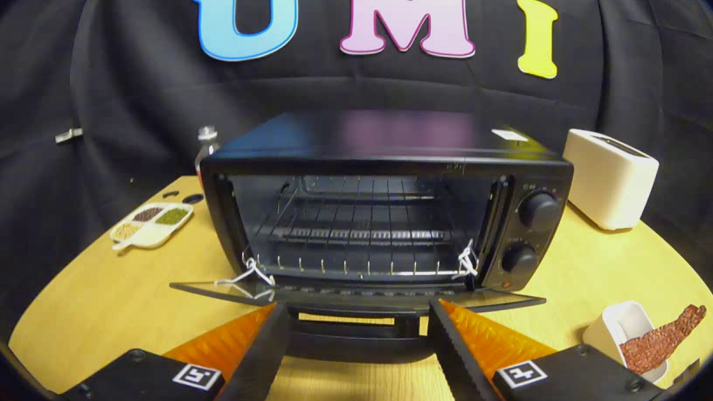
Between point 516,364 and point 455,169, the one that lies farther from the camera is point 455,169.
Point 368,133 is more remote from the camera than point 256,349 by 17.1 centimetres.
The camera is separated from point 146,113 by 60.6 centimetres.
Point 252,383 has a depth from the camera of 7.7 centimetres.
